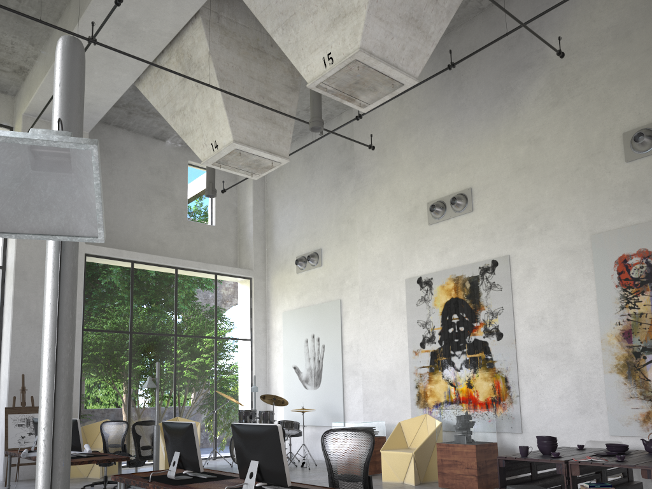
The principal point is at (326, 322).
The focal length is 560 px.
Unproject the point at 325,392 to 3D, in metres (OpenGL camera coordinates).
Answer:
(-0.02, -1.72, -13.67)

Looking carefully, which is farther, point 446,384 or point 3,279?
point 3,279

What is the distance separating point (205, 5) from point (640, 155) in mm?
7312

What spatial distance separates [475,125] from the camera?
10.4m

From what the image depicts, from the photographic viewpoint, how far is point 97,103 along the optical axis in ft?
39.0

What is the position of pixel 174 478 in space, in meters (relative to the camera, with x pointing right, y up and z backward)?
(-1.47, -1.51, -5.40)

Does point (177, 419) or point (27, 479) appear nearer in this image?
point (27, 479)

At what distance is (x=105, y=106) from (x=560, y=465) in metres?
11.3

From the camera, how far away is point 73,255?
101cm

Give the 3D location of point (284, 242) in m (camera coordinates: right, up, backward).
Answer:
(-1.13, 2.19, -15.45)

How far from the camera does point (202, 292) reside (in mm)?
40992

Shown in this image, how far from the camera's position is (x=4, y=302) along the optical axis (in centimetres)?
1219

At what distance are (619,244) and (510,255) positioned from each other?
70.1 inches

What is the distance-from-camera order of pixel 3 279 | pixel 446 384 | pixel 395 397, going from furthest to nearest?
pixel 3 279 → pixel 395 397 → pixel 446 384

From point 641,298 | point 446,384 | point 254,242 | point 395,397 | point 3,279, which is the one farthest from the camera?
point 254,242

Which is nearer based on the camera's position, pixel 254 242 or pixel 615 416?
pixel 615 416

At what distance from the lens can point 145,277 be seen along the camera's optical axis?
33184 mm

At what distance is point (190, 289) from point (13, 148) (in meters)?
22.6

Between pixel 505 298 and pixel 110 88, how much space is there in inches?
346

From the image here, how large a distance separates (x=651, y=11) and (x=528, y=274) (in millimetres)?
4152

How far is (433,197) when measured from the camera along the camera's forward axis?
11.0 m

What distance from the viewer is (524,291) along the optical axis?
9375 mm

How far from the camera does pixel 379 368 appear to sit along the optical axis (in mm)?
11773
